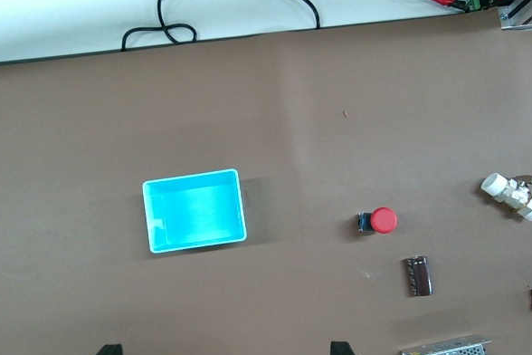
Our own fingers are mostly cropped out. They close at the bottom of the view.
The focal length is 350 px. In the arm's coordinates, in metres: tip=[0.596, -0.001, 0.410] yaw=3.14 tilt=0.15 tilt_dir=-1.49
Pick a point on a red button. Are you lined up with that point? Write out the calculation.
Red button: pixel (384, 218)
Going straight down, the gripper lands at: (248, 271)
Offset right in the image ~ 0.200 m
Offset up in the image ~ 0.077 m
Image right, in the arm's axes = (cos(yaw), sin(yaw)) = (cos(3.14), sin(3.14)) = (-1.000, 0.002)
Image up, in the arm's axes = (-sin(yaw), cos(yaw)) = (-0.002, -1.000)
Move = offset right * image right + offset up * image up = 0.200 * (-1.000, 0.002) + 0.077 * (-0.002, -1.000) = (-0.200, -0.077) m
Target = tip + move = (0.596, -0.001) + (-0.200, -0.077) = (0.396, -0.078) m
Distance to move = sqrt((-0.200)**2 + (-0.077)**2) = 0.214 m
Lined up (within 0.02 m)? 0.214 >= 0.02, so no
